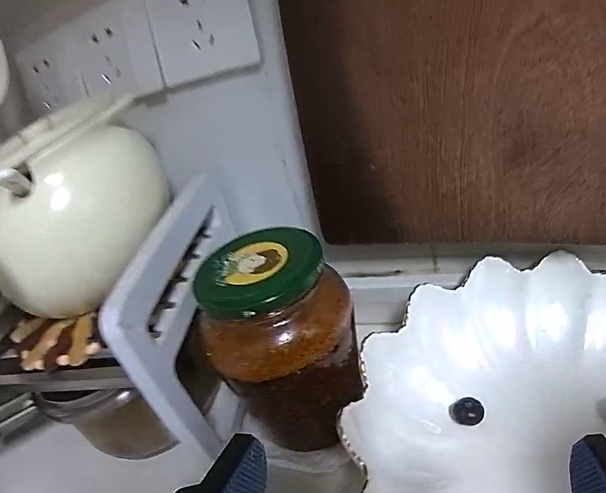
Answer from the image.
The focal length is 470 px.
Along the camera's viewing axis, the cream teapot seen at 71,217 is 27.8 centimeters out.
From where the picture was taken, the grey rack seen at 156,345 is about 26.4 centimeters away.
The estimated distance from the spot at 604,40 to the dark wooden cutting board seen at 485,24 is 7.4 centimeters.
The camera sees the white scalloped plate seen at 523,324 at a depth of 33.4 centimeters.
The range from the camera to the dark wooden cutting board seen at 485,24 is 24.6 centimeters.
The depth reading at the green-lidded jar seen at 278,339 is 26.5 centimeters.
